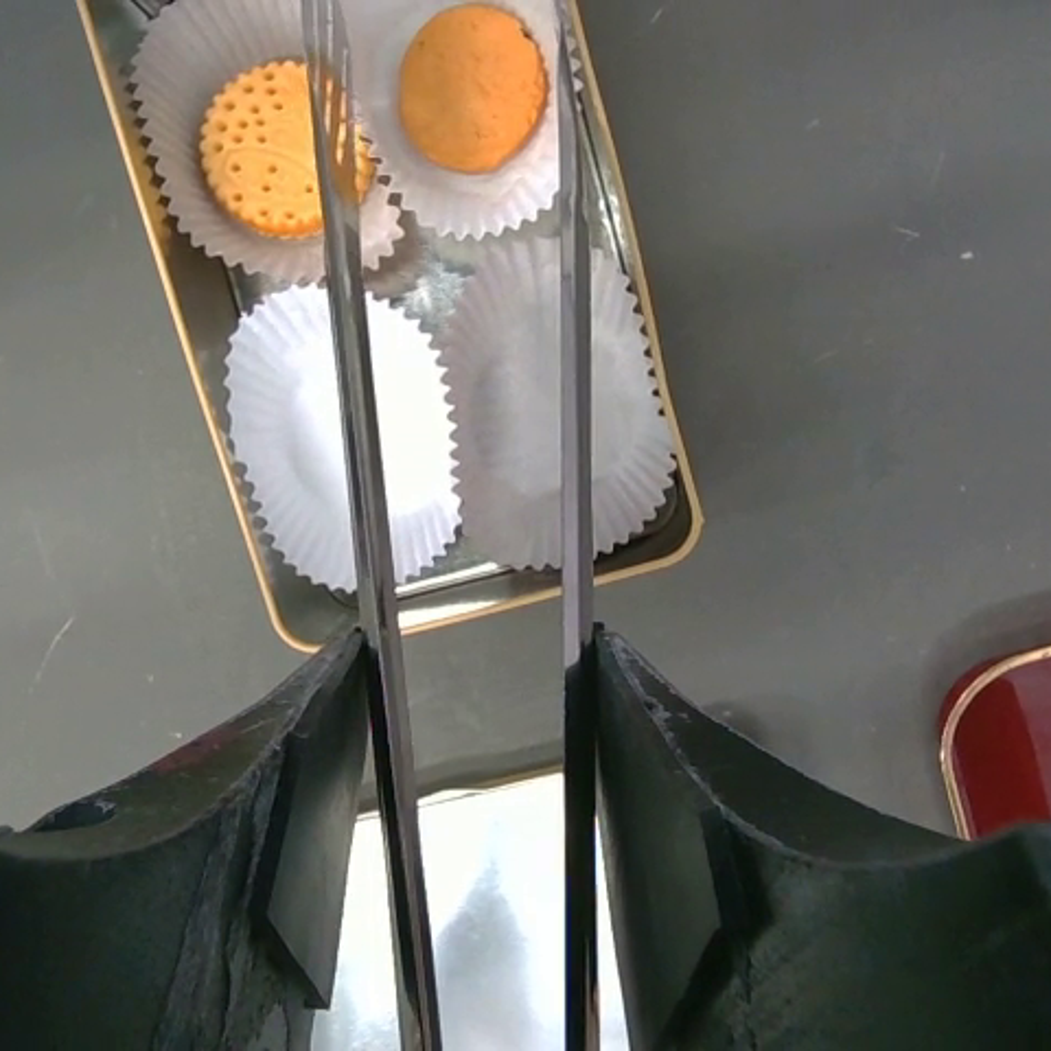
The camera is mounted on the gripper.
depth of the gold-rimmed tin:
0.224 m
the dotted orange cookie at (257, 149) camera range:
0.238 m
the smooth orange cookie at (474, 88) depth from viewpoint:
0.233 m
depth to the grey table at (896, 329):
0.249 m
